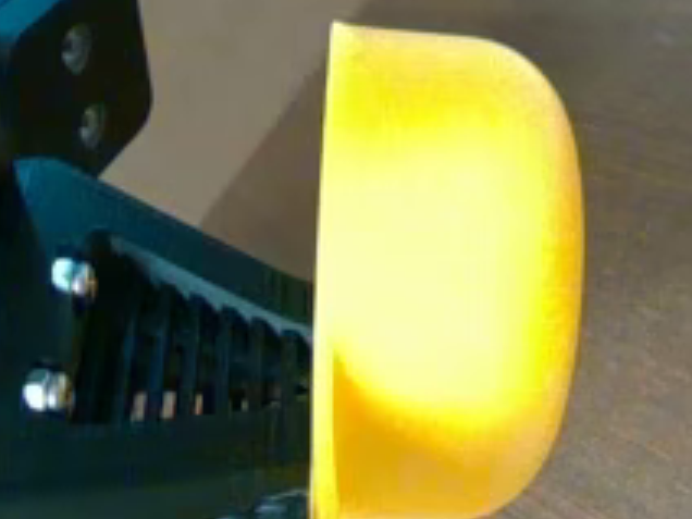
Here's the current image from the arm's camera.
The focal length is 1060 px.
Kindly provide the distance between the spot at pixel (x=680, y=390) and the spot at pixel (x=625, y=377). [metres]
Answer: Approximately 0.029 metres.
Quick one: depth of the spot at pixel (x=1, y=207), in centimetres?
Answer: Approximately 15.8 centimetres.
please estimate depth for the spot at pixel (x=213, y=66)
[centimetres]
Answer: Approximately 89.2 centimetres.
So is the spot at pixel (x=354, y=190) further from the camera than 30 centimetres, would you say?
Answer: No.
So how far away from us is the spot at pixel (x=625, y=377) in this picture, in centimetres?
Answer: Approximately 46.5 centimetres.
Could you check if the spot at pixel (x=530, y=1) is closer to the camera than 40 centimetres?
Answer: No.
